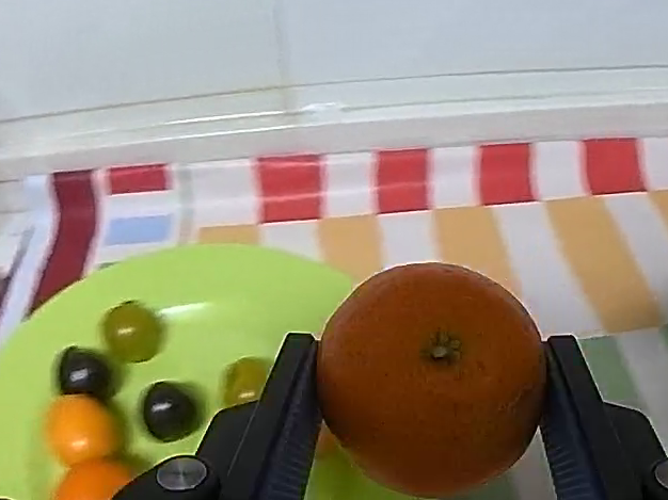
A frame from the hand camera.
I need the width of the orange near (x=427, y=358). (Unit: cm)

It measures about 4cm.

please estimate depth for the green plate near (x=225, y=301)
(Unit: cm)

Its depth is about 32cm.

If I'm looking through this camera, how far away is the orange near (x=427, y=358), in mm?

I'd estimate 102mm.

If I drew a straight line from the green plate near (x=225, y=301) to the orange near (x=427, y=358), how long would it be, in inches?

Approximately 9in.

